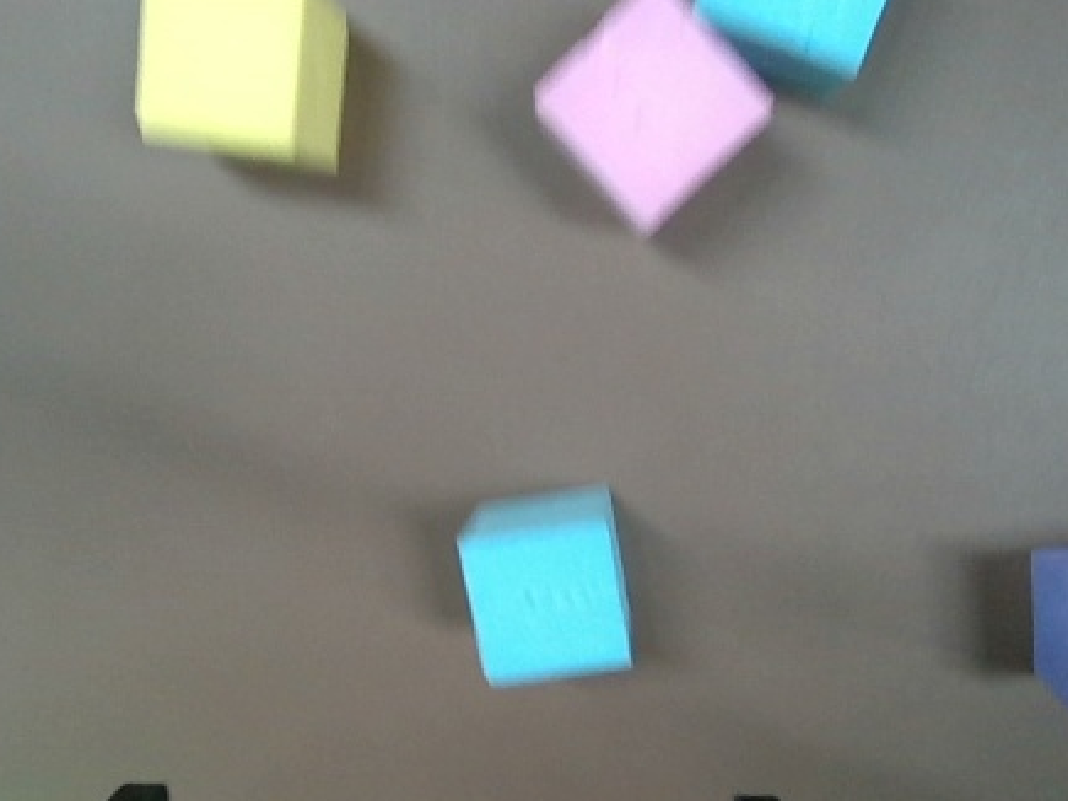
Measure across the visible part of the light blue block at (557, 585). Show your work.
Physical size ≈ 6.2 cm
Edge pixels: (467, 600), (622, 575)
Size in pixels = √((622 - 467)² + (600 - 575)²) = 157 px
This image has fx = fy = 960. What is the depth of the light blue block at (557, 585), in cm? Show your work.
Distance = focal length × physical size / size in pixels = 960 × 6.2 / 157 = 37.9 cm
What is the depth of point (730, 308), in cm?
40.3
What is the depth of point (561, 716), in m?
0.450
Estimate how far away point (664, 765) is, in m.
0.451
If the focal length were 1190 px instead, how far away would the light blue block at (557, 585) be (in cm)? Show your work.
Distance = focal length × physical size / size in pixels = 1190 × 6.2 / 157 = 47.0 cm
